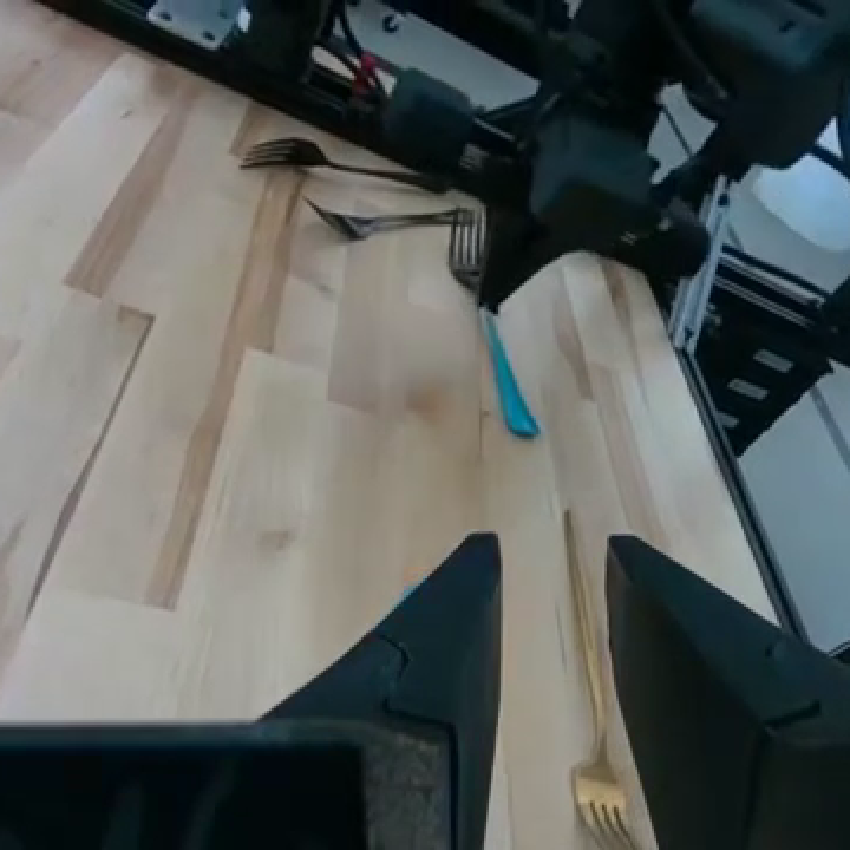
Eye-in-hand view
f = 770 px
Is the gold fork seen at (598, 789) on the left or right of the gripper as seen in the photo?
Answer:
Right, I think.
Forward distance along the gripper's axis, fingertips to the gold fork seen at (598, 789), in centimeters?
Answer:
14.0 centimeters.
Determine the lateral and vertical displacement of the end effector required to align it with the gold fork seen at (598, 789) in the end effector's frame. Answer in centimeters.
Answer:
It's 3.4 centimeters to the right and 18.2 centimeters down.
